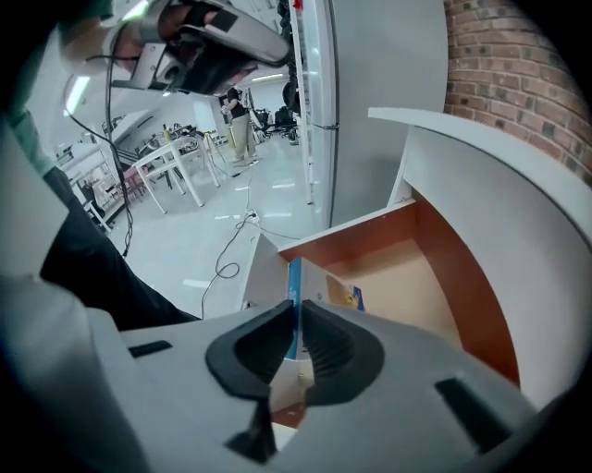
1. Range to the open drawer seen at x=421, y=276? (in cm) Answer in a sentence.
The depth of the open drawer seen at x=421, y=276 is 19 centimeters.
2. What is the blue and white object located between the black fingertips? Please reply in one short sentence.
It appears to be a small box with printed packaging.
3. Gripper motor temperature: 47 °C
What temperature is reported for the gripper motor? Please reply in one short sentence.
The gripper motor temperature is reported as 47 °C.
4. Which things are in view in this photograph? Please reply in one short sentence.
The view includes a gripper, a box, an open drawer, a brick wall, a white table, cables and a person in the background.
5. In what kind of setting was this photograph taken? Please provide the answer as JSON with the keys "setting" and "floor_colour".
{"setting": "indoor room resembling a laboratory or workshop", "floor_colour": "white"}
